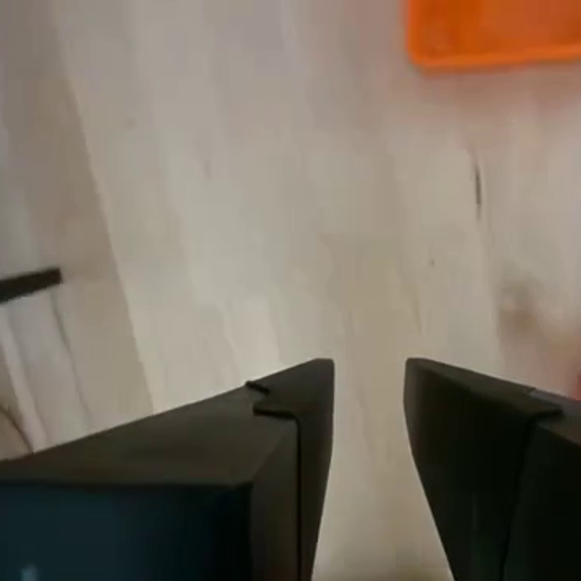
### What is the separation between the fingertips and the orange basket near column 467, row 33, in centimeters?
around 28.6 centimeters

